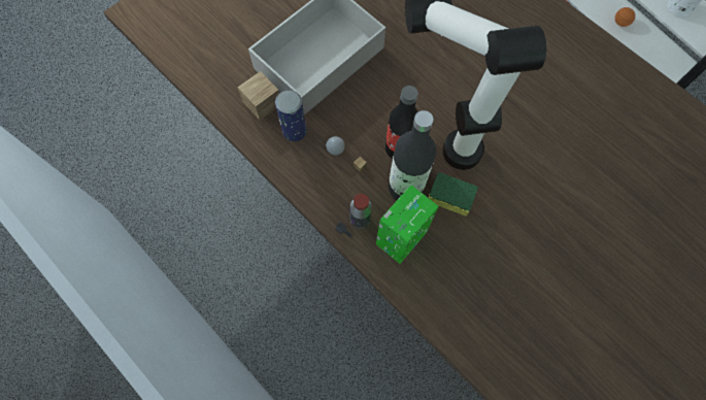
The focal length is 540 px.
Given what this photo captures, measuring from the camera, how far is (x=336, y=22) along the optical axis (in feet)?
4.264

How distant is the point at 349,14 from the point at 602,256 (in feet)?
2.570

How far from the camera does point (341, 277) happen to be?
6.116 ft

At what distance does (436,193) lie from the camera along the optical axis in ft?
3.648

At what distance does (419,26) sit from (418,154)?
0.221 m

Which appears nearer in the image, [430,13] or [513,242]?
[430,13]

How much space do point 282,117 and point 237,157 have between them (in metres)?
0.972

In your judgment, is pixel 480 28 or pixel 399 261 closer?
pixel 480 28

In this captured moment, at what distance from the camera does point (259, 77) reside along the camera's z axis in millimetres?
1176

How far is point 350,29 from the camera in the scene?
4.242 feet

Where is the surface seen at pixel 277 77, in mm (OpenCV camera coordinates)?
(-163, -264, 1171)

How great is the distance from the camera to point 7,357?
177.0 centimetres

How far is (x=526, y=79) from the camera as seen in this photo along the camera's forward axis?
49.27 inches

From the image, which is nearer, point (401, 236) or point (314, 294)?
point (401, 236)

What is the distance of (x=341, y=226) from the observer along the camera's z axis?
1123 millimetres

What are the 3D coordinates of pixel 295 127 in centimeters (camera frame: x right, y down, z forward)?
(-12.0, -15.1, 112.8)

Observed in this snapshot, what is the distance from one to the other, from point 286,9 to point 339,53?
0.182 m
